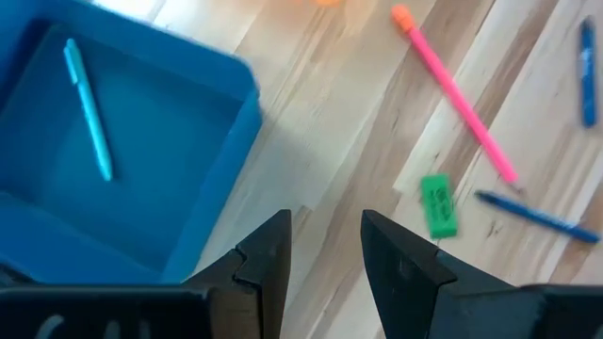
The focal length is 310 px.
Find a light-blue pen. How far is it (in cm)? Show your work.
Pixel: (89, 109)
Opposite edges: (67, 39), (111, 180)
Span in pixels = √((111 - 67)² + (180 - 39)²) = 148 px
Physical span ≈ 13.8 cm
Depth = focal length × physical span / span in pixels = 310 × 13.8 / 148 = 28.9 cm
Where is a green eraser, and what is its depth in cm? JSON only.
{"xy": [438, 204], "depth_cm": 23.5}
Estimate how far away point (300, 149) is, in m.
0.25
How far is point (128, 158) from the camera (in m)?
0.27
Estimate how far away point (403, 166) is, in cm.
24.3
